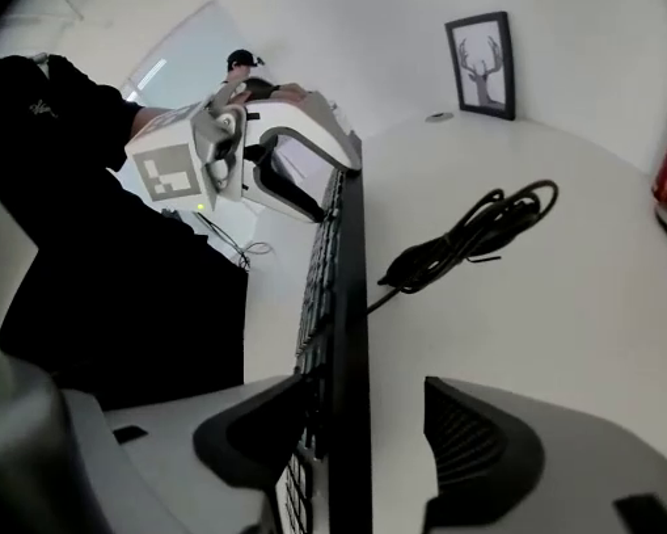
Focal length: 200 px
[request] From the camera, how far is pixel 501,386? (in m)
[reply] It's about 0.092 meters away.
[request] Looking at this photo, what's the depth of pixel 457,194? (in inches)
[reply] Roughly 8.3 inches.
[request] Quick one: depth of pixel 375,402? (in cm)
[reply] 13.4 centimeters, roughly.
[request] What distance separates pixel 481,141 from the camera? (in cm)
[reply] Estimated at 25.2 centimeters.
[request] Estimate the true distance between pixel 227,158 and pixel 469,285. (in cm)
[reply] About 24.2 centimeters apart.
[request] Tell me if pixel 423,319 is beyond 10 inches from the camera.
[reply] No
